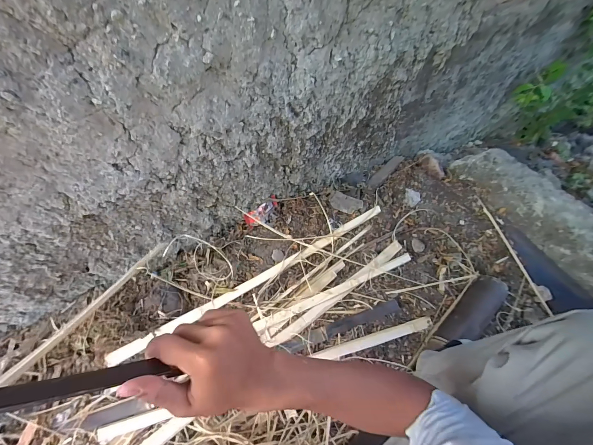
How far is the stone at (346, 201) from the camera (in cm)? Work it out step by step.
Opposite edges: (329, 195), (362, 208)
True size ≈ 12.1 cm
Size in the image = √((362 - 329)² + (208 - 195)²) = 35 px
Focal length ≈ 280 px
Distance = focal length × true size / size in the image = 280 × 12.1 / 35 = 96.8 cm
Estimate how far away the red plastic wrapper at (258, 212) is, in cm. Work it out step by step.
Opposite edges: (246, 224), (277, 202)
True size ≈ 12.3 cm
Size in the image = √((277 - 246)² + (224 - 202)²) = 38 px
Distance = focal length × true size / size in the image = 280 × 12.3 / 38 = 90.6 cm
